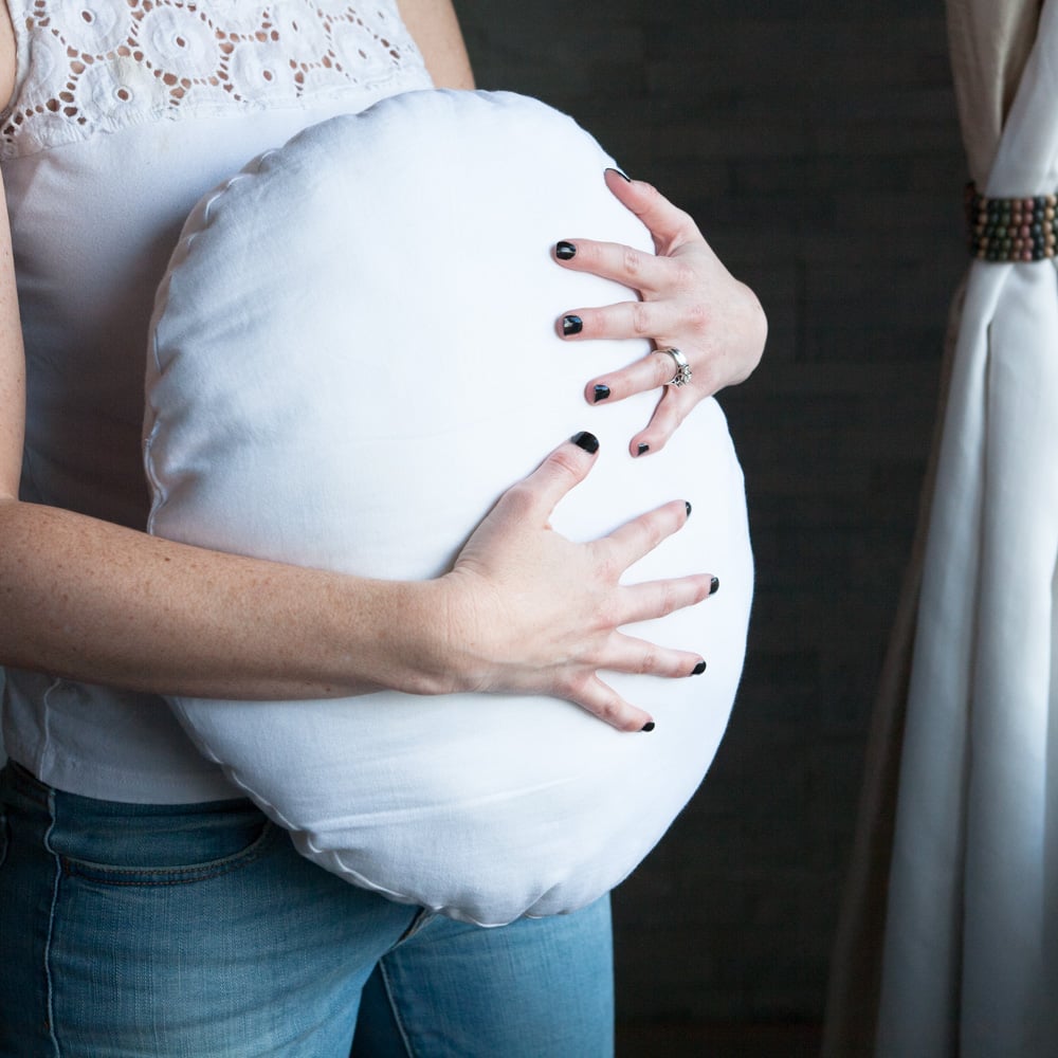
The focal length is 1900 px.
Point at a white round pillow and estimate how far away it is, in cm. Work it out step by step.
Pixel: (399, 459)
Edge pixels: (348, 116), (526, 910)
Span in pixels = √((526 − 348)² + (910 − 116)²) = 814 px
Actual span ≈ 48.0 cm
Depth = focal length × actual span / span in pixels = 1900 × 48.0 / 814 = 112.0 cm
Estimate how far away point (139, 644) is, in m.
1.066
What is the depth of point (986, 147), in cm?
157.2
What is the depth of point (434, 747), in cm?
112.2
